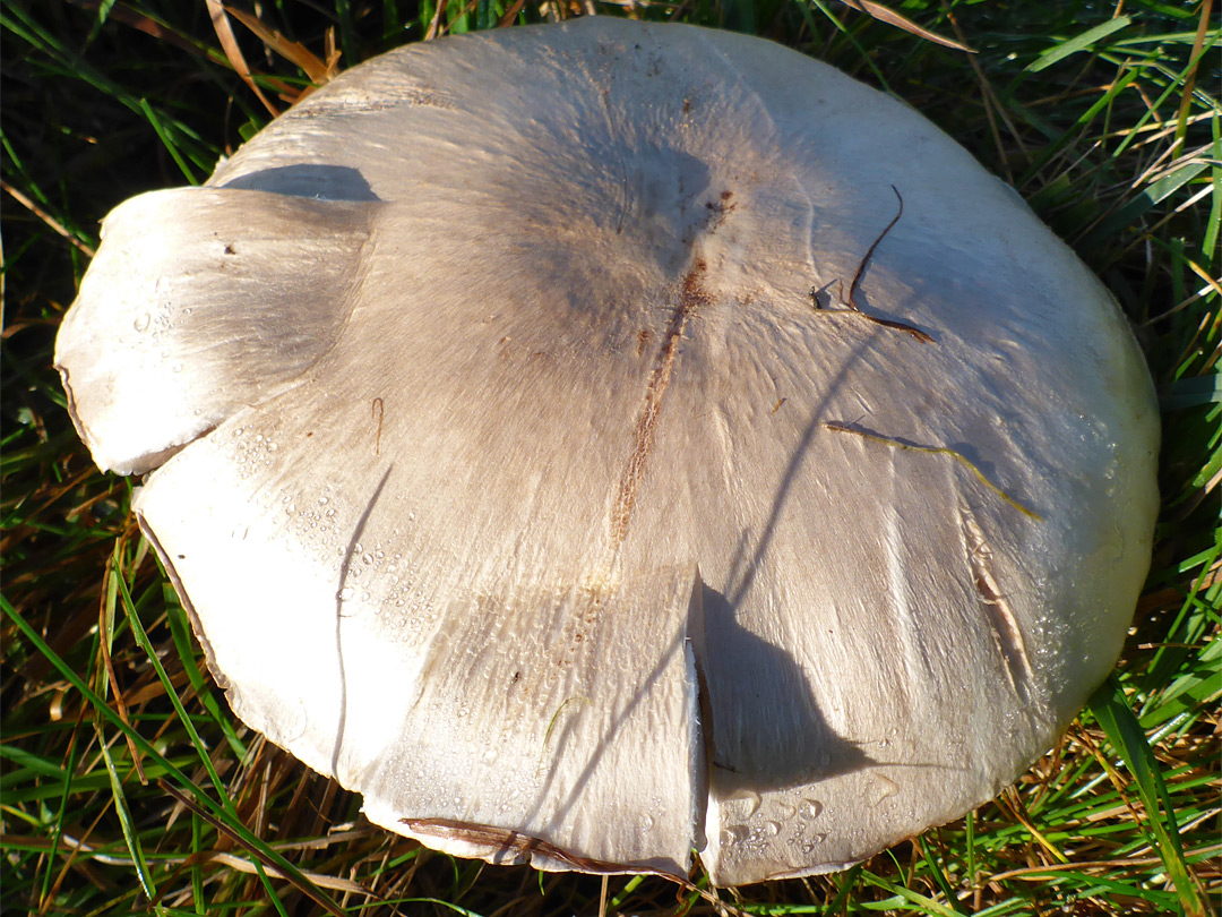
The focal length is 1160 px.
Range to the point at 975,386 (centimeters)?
approx. 16.4 centimeters
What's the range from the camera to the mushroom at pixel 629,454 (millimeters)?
approx. 156 millimeters
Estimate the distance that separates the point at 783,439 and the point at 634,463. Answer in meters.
approx. 0.021 meters
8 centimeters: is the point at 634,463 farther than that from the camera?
yep
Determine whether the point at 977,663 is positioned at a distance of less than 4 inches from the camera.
nope
